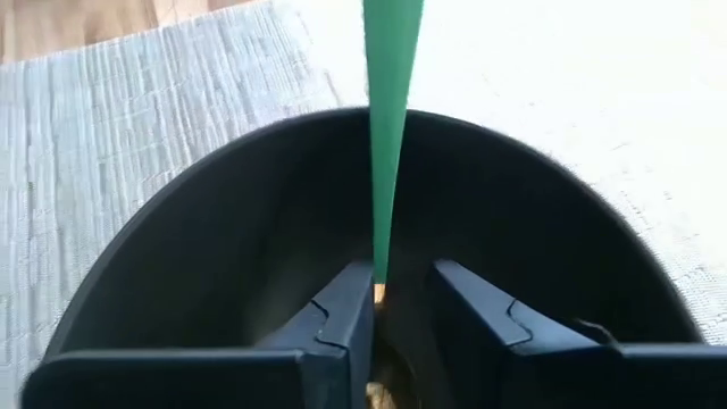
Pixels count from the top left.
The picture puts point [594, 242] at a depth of 3.9 inches.
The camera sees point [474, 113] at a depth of 7.9 inches.
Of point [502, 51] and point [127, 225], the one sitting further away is point [502, 51].
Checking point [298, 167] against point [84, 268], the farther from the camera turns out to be point [84, 268].
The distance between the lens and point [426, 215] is 5.1 inches.
